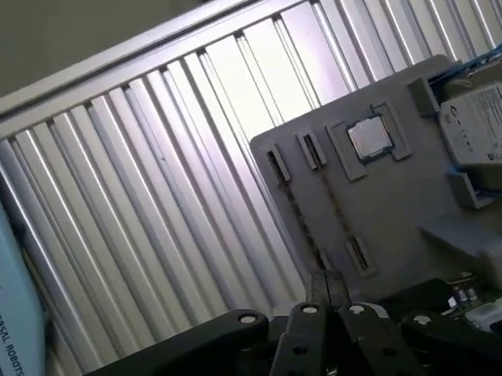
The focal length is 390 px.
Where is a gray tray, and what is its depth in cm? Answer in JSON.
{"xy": [403, 207], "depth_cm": 36.5}
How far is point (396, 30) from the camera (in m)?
0.363
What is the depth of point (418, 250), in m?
0.369
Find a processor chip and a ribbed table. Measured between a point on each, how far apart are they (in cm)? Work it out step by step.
Processor chip: pixel (369, 138), depth ≈ 34.9 cm
Ribbed table: pixel (131, 196), depth ≈ 36.7 cm
Gap in the image plane ≈ 23.0 cm
Depth gap = 36.7 - 34.9 = 1.8 cm
Total distance = sqrt(gap in the image plane^2 + depth gap^2) = sqrt(23.0^2 + 1.8^2) = 23.1 cm
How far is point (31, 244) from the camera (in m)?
0.367
